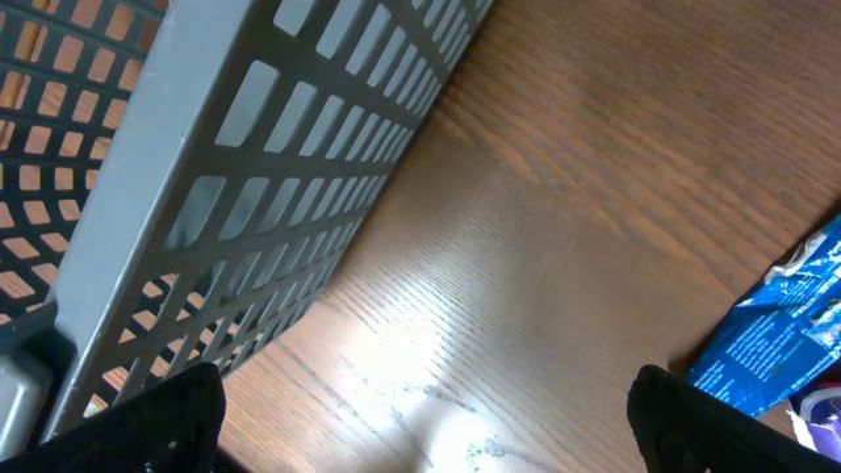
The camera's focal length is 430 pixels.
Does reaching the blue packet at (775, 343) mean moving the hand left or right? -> Right.
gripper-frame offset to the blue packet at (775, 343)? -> Right by 22.9 centimetres, down by 11.0 centimetres, forward by 14.6 centimetres.
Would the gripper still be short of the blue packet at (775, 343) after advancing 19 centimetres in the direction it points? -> no
